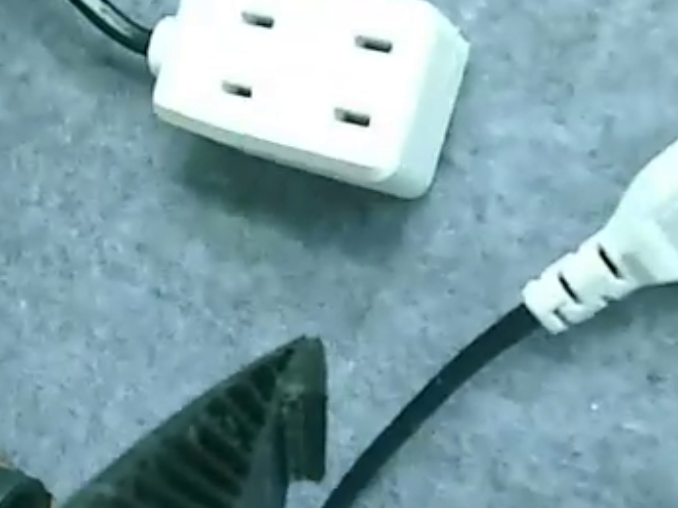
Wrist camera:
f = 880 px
Query: What is the depth value of the point at column 102, row 83?
Result: I'd estimate 18.3 centimeters.
Query: the depth at the point at column 604, row 342?
Result: Depth: 14.0 centimeters.
Query: Tell me by how much the point at column 45, row 75 is farther from the camera than the white outlet socket at pixel column 313, row 81.
Result: Around 4.6 centimeters deeper.
Query: In terms of depth, which comes first from the camera: the point at column 96, row 247 or the point at column 434, row 57?
Result: The point at column 434, row 57 is in front.
Query: What is the distance between the point at column 499, row 223 and the white outlet socket at pixel column 313, row 81, measured point to point?
Result: About 3.9 centimeters.
Query: Which is farther away in this picture, the point at column 499, row 223 or the point at column 83, row 389?
Result: The point at column 83, row 389 is farther.
Query: How much is the distance from the point at column 604, row 342 to the point at column 83, row 389?
Result: Looks like 10.2 centimeters.
